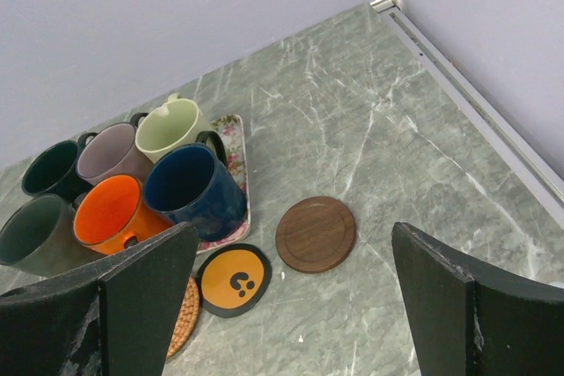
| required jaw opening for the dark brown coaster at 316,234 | 3 inches. |
